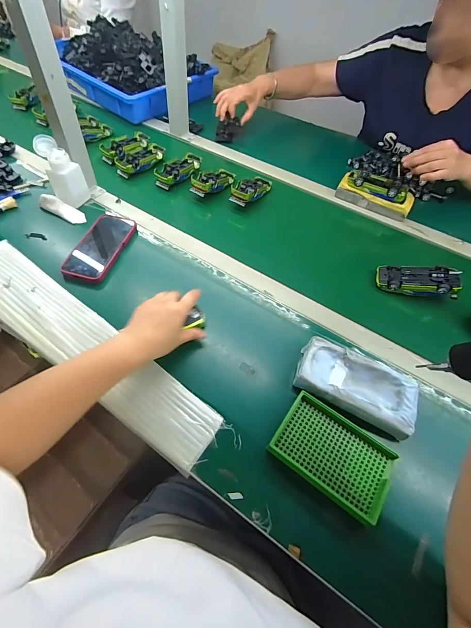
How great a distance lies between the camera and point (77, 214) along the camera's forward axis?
24.23 inches

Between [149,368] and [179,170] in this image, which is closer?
[149,368]

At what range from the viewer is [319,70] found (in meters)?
0.870

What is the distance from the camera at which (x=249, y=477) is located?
389 millimetres

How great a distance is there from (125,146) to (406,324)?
768mm

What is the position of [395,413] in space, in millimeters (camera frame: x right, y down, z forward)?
(209, 130, 423)

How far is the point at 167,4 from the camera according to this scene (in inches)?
23.86

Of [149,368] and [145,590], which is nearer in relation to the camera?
[145,590]

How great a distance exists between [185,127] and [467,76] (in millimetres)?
675

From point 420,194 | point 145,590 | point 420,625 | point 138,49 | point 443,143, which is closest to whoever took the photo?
point 145,590

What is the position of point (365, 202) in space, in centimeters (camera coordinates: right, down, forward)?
(29.3, -25.5, 70.3)

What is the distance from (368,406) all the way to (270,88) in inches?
33.18

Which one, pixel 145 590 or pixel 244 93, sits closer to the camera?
pixel 145 590

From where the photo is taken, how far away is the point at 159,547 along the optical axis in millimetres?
296

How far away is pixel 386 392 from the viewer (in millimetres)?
445

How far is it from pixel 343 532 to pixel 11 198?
824mm

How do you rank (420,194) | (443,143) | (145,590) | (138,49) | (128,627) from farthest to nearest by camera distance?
(138,49) > (420,194) > (443,143) > (145,590) > (128,627)

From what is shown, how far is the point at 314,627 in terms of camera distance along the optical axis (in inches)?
12.04

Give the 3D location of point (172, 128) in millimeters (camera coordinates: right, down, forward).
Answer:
(-178, -517, 823)

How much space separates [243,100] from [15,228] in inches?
25.52

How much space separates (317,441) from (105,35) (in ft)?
3.835

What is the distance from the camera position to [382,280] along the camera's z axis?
1.903 ft

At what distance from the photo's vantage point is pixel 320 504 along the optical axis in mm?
393
